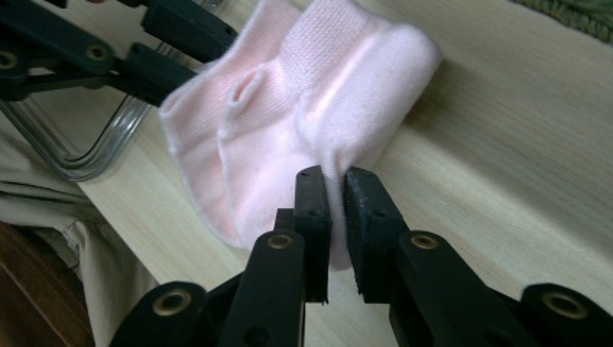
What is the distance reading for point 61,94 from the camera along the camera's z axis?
192 mm

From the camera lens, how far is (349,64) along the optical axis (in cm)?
9.0

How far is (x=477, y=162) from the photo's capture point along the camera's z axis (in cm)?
11.7

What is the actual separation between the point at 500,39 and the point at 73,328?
27.3 centimetres

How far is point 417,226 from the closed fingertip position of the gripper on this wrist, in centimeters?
3.8

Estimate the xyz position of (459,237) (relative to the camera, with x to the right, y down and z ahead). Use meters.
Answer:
(0.057, 0.024, 0.117)

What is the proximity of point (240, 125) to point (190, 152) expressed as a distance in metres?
0.018

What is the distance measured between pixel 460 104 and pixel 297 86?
0.068m

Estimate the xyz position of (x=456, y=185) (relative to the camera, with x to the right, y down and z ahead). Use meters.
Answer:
(0.057, 0.005, 0.119)

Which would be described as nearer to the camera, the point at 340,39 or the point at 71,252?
the point at 340,39

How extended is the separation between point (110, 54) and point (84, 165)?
9.9 cm

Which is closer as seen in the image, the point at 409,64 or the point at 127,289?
the point at 409,64

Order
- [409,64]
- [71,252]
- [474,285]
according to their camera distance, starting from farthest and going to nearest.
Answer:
[71,252] → [409,64] → [474,285]

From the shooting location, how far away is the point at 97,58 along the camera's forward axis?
0.097 m

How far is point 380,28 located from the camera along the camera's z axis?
89mm

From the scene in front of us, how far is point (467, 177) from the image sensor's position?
0.386ft

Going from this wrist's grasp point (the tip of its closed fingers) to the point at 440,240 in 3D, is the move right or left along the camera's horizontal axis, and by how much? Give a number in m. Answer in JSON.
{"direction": "right", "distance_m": 0.020}

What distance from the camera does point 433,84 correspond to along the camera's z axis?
0.409 ft

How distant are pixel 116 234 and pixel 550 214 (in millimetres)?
250

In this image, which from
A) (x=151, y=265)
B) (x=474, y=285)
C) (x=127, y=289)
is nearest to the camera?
(x=474, y=285)

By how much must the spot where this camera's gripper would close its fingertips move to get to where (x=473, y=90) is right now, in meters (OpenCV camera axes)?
(0.055, -0.038, 0.007)

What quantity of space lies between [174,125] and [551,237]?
0.424ft

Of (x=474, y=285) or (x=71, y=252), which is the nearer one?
(x=474, y=285)

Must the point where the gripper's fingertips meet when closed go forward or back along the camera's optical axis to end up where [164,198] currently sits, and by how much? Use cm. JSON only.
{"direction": "forward", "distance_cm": 4.8}

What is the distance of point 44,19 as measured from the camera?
0.293 feet

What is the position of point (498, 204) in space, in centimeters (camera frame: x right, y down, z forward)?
(7.0, 1.1, 11.4)

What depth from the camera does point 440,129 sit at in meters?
0.122
